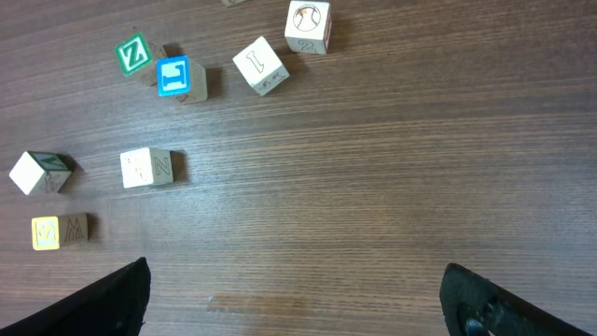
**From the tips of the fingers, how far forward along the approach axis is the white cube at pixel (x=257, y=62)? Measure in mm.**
Approx. 174 millimetres.

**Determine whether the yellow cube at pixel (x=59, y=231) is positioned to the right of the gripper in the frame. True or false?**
False.

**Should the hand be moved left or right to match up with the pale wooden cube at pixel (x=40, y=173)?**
Left.

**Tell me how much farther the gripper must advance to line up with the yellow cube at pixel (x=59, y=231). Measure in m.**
Approx. 0.147 metres.

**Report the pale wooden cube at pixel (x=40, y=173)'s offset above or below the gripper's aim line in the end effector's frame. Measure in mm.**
47 millimetres down.

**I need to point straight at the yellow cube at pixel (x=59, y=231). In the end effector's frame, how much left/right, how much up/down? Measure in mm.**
213 millimetres left / 93 millimetres down.

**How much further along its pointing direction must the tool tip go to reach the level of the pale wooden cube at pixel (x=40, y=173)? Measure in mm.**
Approx. 173 millimetres.

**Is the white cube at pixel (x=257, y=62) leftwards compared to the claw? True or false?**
True.

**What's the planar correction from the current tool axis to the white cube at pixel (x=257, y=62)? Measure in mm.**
30 millimetres left / 48 millimetres up.

